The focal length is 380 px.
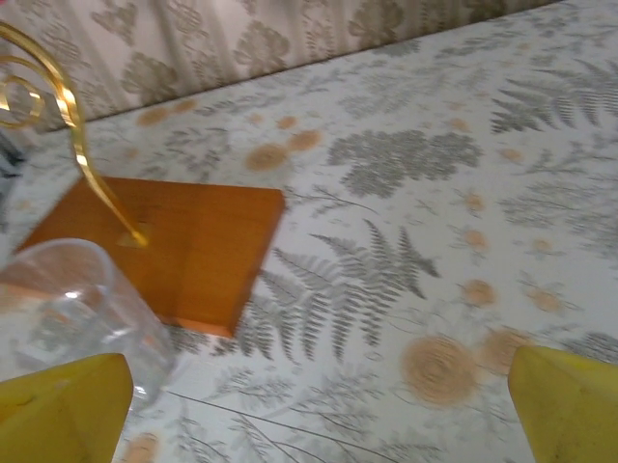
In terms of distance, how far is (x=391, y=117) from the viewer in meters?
0.366

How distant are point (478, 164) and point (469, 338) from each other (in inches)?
6.00

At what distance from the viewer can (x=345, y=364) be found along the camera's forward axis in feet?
0.735

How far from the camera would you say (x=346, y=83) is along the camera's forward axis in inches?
16.48

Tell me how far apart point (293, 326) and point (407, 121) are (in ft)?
0.743

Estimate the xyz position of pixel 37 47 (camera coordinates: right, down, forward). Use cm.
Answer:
(-15.3, -10.2, 20.7)

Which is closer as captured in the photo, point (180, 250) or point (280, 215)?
point (180, 250)

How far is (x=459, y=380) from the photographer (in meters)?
0.207

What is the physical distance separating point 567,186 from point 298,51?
33.5 centimetres

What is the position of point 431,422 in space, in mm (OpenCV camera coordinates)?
(63, 100, 197)

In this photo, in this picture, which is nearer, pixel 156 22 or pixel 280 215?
pixel 280 215

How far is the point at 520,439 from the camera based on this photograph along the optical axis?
0.185 metres

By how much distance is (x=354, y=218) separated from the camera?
0.294m

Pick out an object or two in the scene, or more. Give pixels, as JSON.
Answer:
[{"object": "gold wire", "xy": [72, 135]}, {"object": "clear glass", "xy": [67, 309]}]

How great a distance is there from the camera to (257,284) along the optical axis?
0.270 meters

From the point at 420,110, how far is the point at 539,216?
0.515 feet

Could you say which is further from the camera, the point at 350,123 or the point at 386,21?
the point at 386,21

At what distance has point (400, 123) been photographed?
35.7 centimetres
